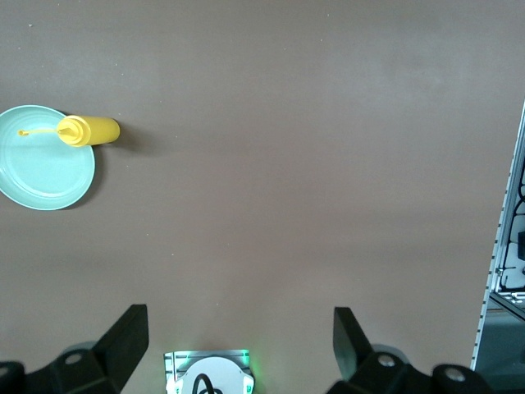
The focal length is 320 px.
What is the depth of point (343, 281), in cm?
72.5
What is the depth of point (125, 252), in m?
0.672
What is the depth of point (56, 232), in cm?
65.2
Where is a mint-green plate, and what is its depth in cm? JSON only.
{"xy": [46, 174], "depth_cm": 61.7}
